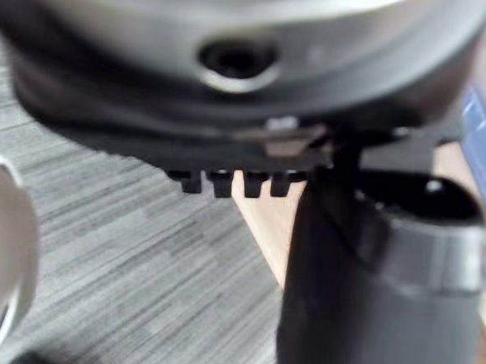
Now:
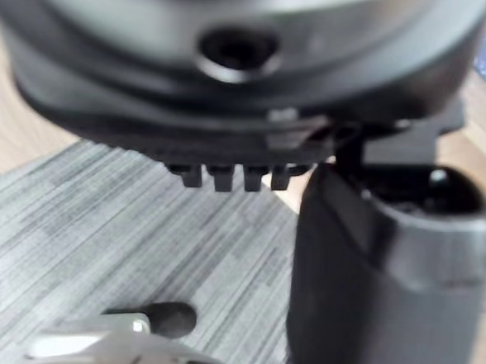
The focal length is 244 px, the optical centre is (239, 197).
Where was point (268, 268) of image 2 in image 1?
[178, 237]
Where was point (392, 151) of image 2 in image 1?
moved
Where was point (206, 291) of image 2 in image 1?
[98, 236]
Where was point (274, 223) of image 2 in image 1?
[204, 196]
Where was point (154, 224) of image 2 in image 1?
[66, 148]
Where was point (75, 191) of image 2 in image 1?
out of view
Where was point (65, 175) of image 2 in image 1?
out of view
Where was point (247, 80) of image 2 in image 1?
moved
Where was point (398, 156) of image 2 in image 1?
moved
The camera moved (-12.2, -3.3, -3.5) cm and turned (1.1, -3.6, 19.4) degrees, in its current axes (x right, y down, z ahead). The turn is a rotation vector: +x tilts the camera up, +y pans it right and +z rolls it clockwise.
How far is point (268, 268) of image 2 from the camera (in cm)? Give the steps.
Match in image 1: (178, 237)
Lens distortion: small
Without the rotation = (178, 237) rotated by (-1.1, 3.6, -19.4) degrees = (211, 257)
Parallax in x = 211 - 268 = -57 px
Pixels from centre = 211 - 239 = -28 px
Depth = (focal length × move right - pixels from centre × move ahead) / parallax = (244 × (-12.2) - (-28) × (-3.5)) / (-57) = (-2976.8 - 98) / (-57) = -3074.8 / (-57) = 53.9 cm
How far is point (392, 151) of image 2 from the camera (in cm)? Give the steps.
Match in image 1: it moved, so can't triangulate
Estimated depth ≈ 4.6 cm
